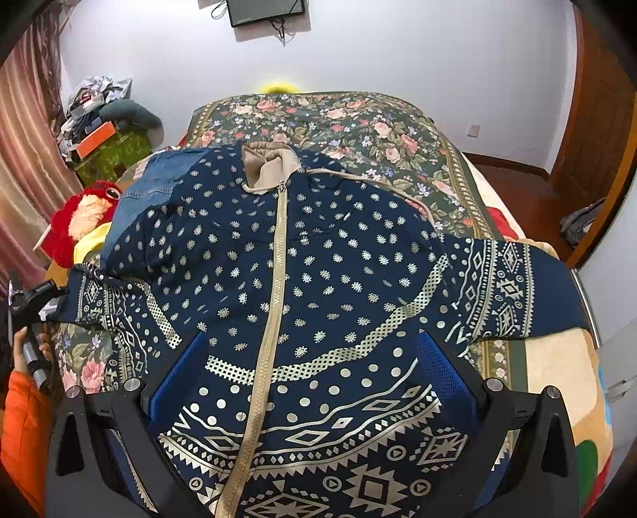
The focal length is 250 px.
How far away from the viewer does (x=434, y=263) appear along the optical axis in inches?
9.47

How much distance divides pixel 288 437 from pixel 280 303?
5.58 inches

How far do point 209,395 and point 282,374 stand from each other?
0.212ft

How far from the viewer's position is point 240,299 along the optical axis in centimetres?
24.4

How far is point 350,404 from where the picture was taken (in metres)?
0.153

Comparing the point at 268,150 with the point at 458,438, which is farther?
the point at 268,150

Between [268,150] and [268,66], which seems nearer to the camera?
[268,150]

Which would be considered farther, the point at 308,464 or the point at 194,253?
the point at 194,253

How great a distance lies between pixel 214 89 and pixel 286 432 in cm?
161.1

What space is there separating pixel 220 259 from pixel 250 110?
50.8 centimetres

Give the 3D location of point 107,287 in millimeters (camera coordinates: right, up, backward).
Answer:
(-308, -36, -274)

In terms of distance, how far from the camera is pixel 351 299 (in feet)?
0.807

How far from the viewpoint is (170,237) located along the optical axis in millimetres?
275

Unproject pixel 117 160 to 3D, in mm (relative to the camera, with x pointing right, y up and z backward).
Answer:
(-1186, 628, -1049)

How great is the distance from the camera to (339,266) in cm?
27.3

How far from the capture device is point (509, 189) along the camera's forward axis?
116.5 centimetres

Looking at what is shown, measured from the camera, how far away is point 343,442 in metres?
0.128

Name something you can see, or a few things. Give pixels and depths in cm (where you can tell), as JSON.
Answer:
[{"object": "floral bedspread", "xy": [358, 120], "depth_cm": 48.5}, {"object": "orange padded cuff", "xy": [24, 430]}]
